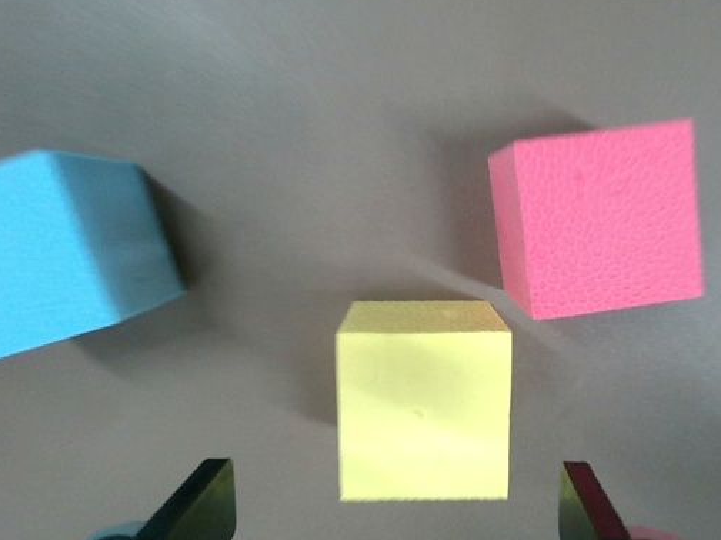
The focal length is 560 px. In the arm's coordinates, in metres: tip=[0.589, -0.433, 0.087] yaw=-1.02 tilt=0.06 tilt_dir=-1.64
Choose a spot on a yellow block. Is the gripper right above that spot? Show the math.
Yellow block: at (424, 366)
Where the gripper would land: (397, 448)
Gap right in the image ≈ 0.010 m
Gap up in the image ≈ 0.030 m
Image right, in the arm's axes = (cos(yaw), sin(yaw)) = (cos(-1.02), sin(-1.02)) = (0.523, -0.852)
Image up, in the arm's axes = (-sin(yaw), cos(yaw)) = (0.852, 0.523)
Move = gap right × image right + gap up × image up = 0.010 × (0.523, -0.852) + 0.030 × (0.852, 0.523) = (0.031, 0.007) m
Target = tip + move = (0.589, -0.433) + (0.031, 0.007) = (0.620, -0.426) m
Distance to move = √(0.031² + 0.007²) = 0.032 m
Lined up (within 0.02 m)? 0.032 ≥ 0.02, so no
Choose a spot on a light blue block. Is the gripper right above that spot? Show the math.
Light blue block: at (70, 252)
Where the gripper would land: (397, 448)
Gap right in the image ≈ -0.106 m
Gap up in the image ≈ 0.072 m
Image right, in the arm's axes = (cos(yaw), sin(yaw)) = (cos(-1.02), sin(-1.02)) = (0.523, -0.852)
Image up, in the arm's axes = (-sin(yaw), cos(yaw)) = (0.852, 0.523)
Move = gap right × image right + gap up × image up = -0.106 × (0.523, -0.852) + 0.072 × (0.852, 0.523) = (0.006, 0.128) m
Target = tip + move = (0.589, -0.433) + (0.006, 0.128) = (0.595, -0.305) m
Distance to move = √(0.006² + 0.128²) = 0.128 m
Lined up (within 0.02 m)? 0.128 ≥ 0.02, so no
